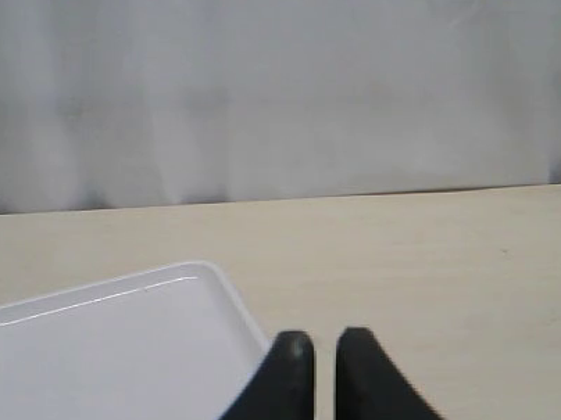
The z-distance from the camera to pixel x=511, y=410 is 415 mm.
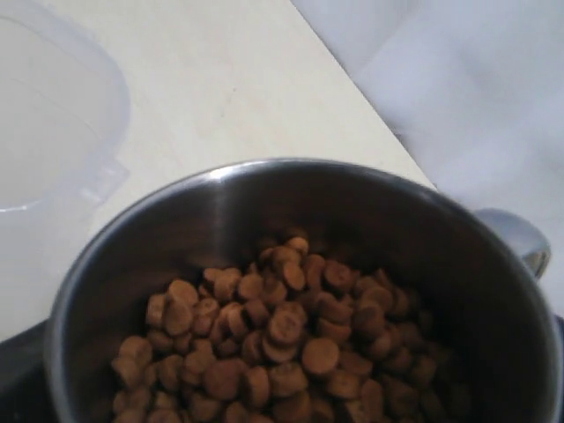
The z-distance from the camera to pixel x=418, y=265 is 119 mm.
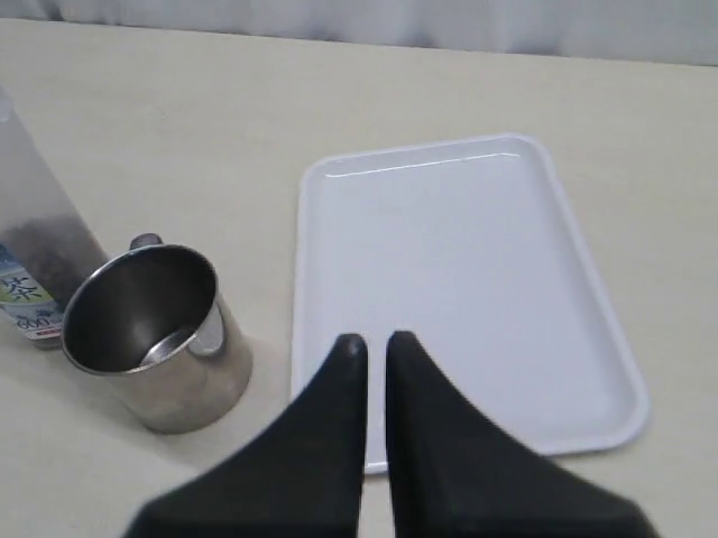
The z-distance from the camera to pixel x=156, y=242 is 341 mm.
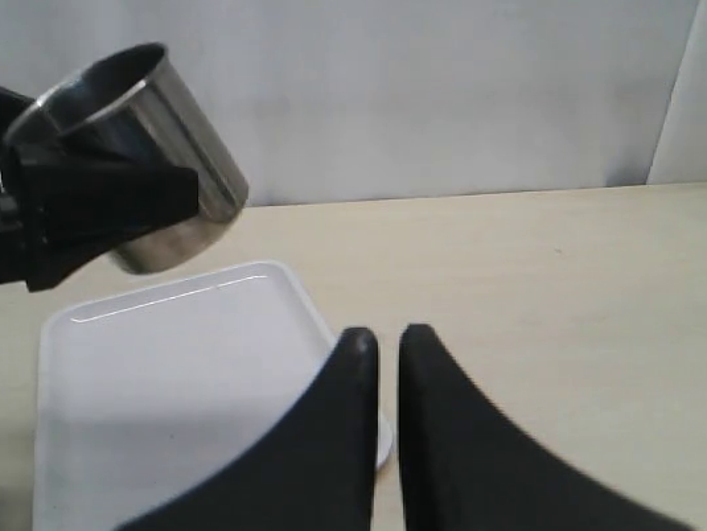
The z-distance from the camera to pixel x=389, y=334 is 497 mm.
